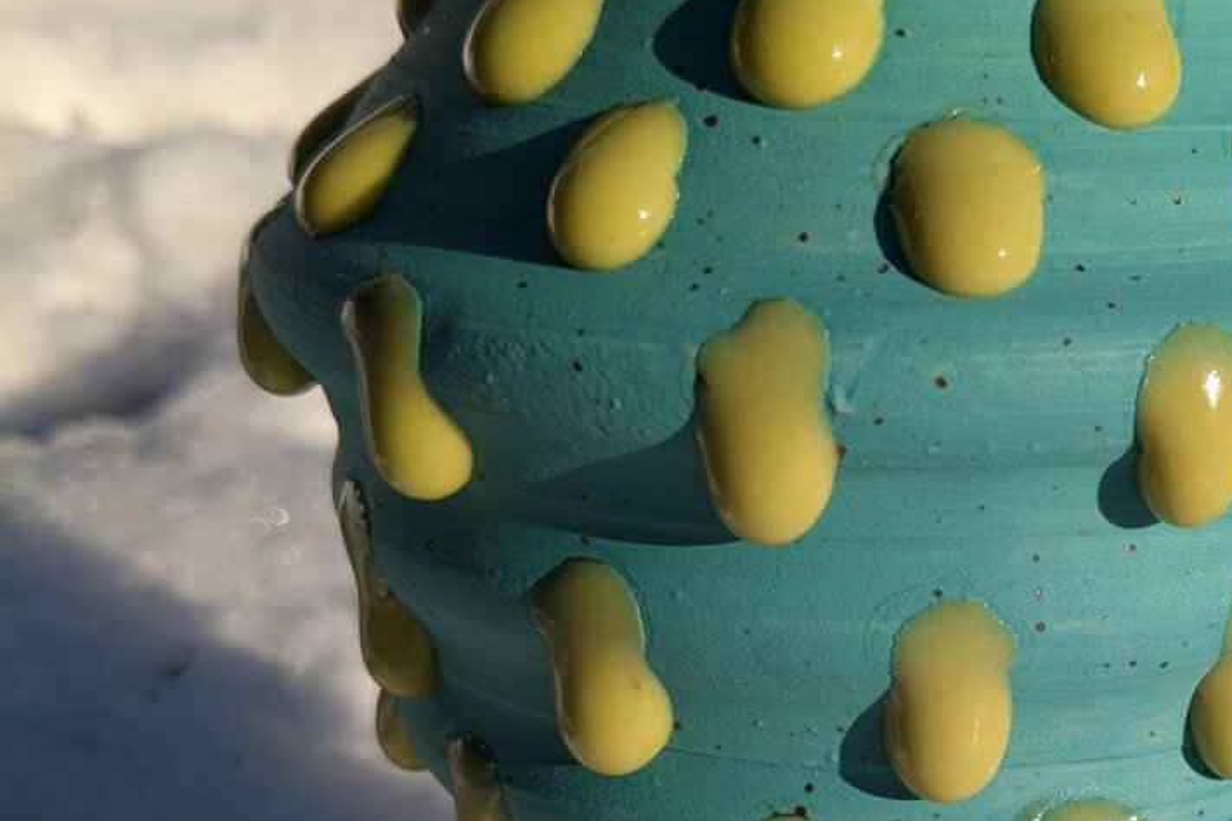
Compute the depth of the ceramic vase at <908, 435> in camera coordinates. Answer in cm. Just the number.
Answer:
26.6
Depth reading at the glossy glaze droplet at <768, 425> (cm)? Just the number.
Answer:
26.2
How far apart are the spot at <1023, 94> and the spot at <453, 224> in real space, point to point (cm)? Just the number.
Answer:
5.6
